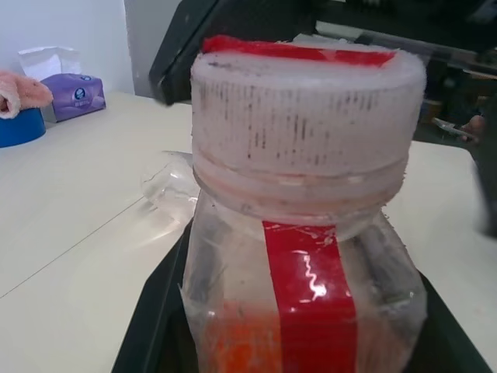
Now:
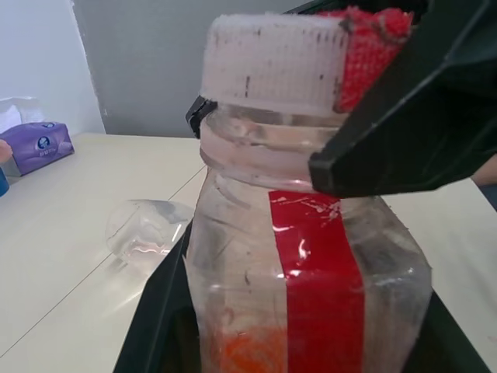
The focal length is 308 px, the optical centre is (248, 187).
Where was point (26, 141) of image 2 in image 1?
[65, 90]
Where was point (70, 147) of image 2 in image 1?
[102, 102]
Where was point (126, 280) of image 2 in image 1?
[154, 222]
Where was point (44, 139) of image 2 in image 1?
[81, 90]
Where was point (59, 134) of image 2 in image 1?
[94, 87]
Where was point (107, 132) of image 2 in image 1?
[136, 93]
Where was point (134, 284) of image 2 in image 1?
[163, 225]
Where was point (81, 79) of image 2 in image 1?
[118, 38]
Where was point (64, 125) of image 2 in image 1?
[99, 80]
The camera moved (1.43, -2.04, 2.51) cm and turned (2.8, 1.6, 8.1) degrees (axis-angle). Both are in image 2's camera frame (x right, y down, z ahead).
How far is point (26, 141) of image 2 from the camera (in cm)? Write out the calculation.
Match in image 1: (65, 90)
Lens distortion: small
Without the rotation = (65, 90) rotated by (-2.8, -1.6, -8.1) degrees = (45, 132)
Parallax in x = 45 - 26 = 19 px
Pixels from centre = 45 - 248 = -203 px
Depth = (focal length * move right - pixels from centre * move ahead) / parallax = (308 * 1.43 - (-203) * 2.51) / 19 = (440.44 - (-509.53)) / 19 = 949.97 / 19 = 50.0 cm
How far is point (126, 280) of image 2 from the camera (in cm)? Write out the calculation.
Match in image 1: (154, 222)
Lens distortion: small
Without the rotation = (154, 222) rotated by (-2.8, -1.6, -8.1) degrees = (151, 251)
Parallax in y = 251 - 280 = -29 px
Pixels from centre = 251 - 187 = 64 px
Depth = (focal length * move down - pixels from centre * move ahead) / parallax = (308 * (-2.04) - 64 * 2.51) / (-29) = (-628.32 - 160.64) / (-29) = -788.96 / (-29) = 27.2 cm
